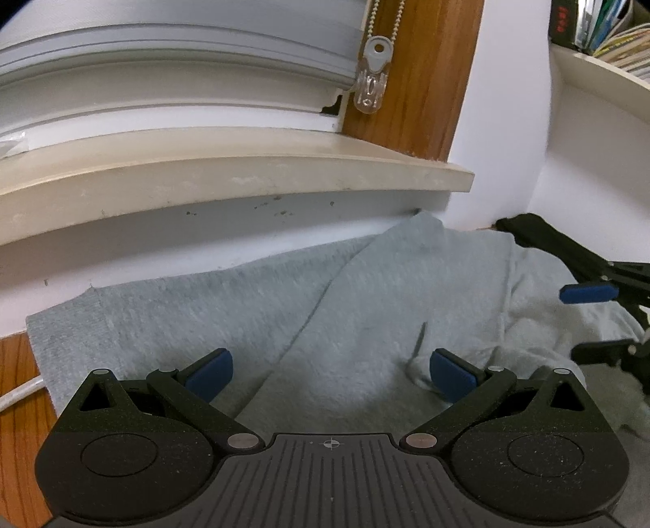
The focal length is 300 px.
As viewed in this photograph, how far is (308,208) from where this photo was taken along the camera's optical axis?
0.261 meters

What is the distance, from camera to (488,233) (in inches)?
17.71

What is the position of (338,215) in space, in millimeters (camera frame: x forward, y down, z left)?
(287, -57, -6)

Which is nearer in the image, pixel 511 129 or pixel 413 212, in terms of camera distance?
pixel 413 212

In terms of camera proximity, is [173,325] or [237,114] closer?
[173,325]

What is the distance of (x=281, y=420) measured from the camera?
0.141 meters

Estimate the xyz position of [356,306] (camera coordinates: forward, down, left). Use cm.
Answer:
(23.6, 2.5, -1.9)

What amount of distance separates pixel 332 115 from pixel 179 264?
251 millimetres

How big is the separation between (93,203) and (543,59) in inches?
30.22

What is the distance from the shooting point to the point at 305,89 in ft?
0.932

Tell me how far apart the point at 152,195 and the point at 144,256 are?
0.226 ft

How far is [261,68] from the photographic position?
223 mm

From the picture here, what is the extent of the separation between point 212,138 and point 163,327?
0.444 ft

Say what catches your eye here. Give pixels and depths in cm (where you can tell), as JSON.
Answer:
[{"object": "beige window sill", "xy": [244, 175]}, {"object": "light grey sweatshirt", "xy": [366, 301], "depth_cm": 24.5}, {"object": "white cable", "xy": [20, 394]}]

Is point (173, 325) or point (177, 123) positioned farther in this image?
point (177, 123)

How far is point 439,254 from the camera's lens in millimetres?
345

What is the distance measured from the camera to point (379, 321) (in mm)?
228

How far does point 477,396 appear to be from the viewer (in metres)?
0.076
